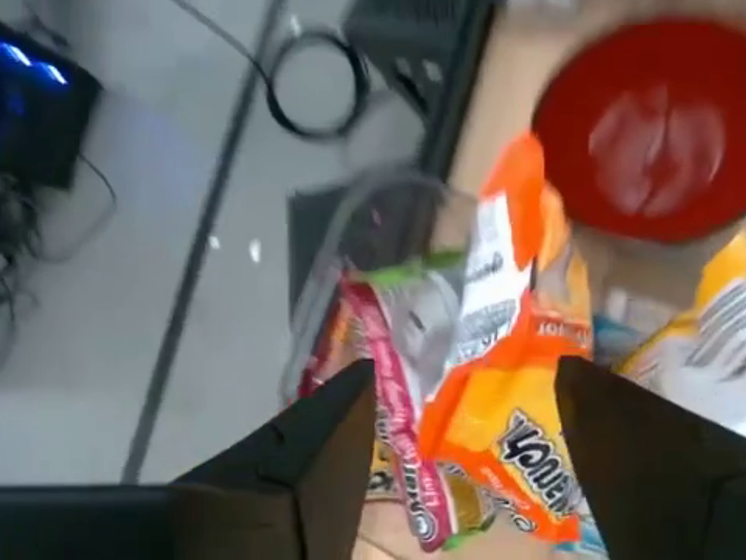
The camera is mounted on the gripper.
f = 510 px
Q: By how much should the gripper move forward to bring its tips level with the red bowl at (669, 125)?
A: 6.6 inches
Q: Determine whether the red bowl at (669, 125) is positioned to the right of the gripper in the frame. Return a boolean.
A: true
Q: Need the left-right offset of the orange packet at (524, 366) wrt the fingertips.
A: 0.9 inches right
Q: How much reach is still needed along the approach axis to get level with the orange packet at (524, 366)?
A: 1.4 inches
